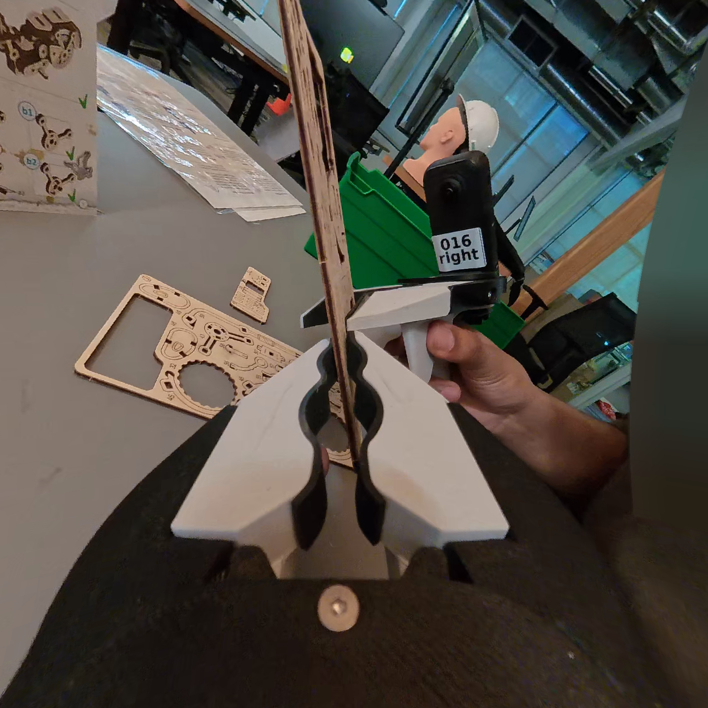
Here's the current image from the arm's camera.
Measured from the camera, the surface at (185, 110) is 0.486 m away.
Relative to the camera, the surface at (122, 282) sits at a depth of 0.203 m.
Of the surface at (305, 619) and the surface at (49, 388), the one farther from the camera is the surface at (49, 388).
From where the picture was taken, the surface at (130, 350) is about 0.175 m away.
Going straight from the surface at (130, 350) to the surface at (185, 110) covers 0.466 m.
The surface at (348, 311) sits 0.162 m from the camera.
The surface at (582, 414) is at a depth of 0.302 m.
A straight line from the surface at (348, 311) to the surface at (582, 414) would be 0.252 m long.
